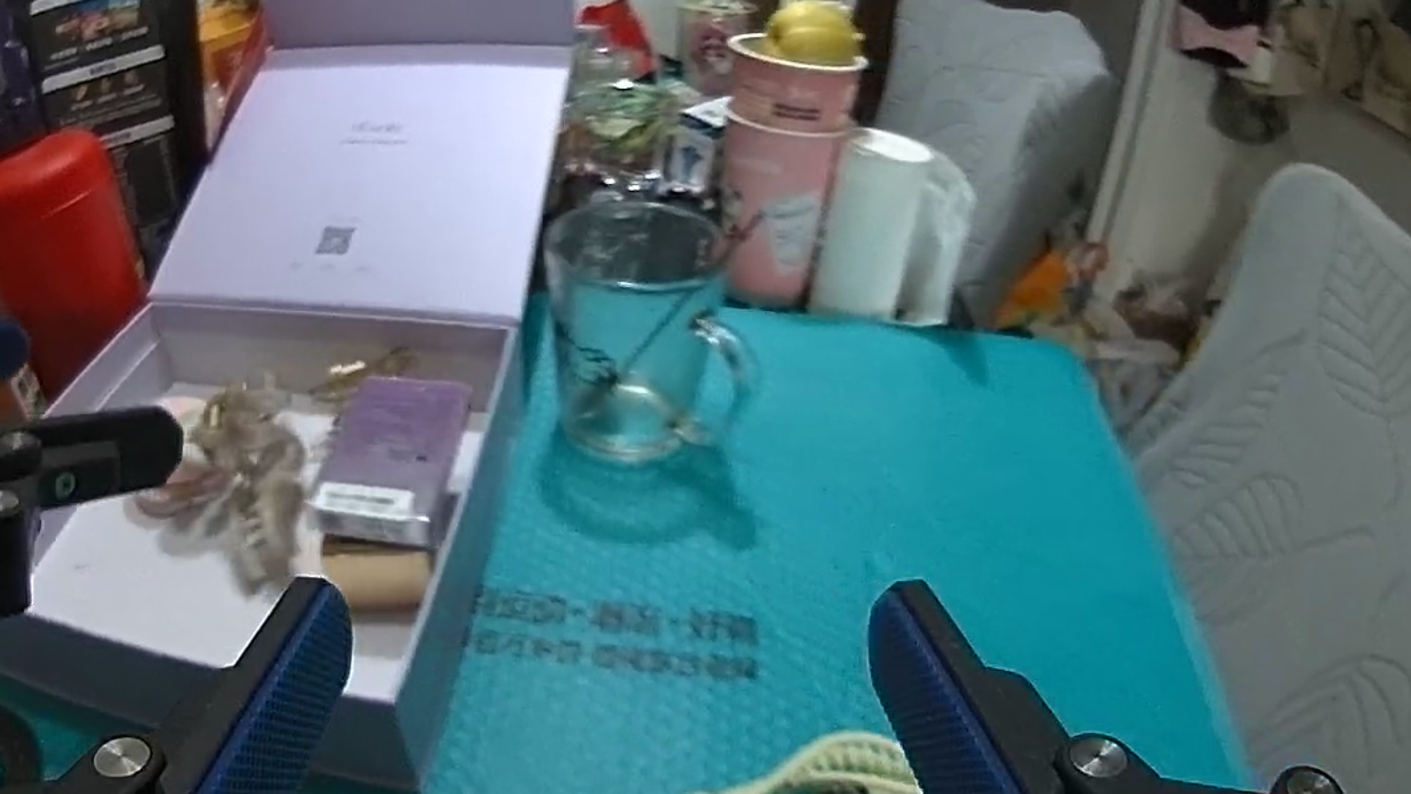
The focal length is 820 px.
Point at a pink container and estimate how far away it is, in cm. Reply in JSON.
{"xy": [777, 175], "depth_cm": 49.0}
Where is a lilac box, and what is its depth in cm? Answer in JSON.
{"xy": [365, 204], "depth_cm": 43.9}
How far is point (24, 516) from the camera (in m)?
0.099
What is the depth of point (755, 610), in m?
0.331
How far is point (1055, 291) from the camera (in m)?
1.782
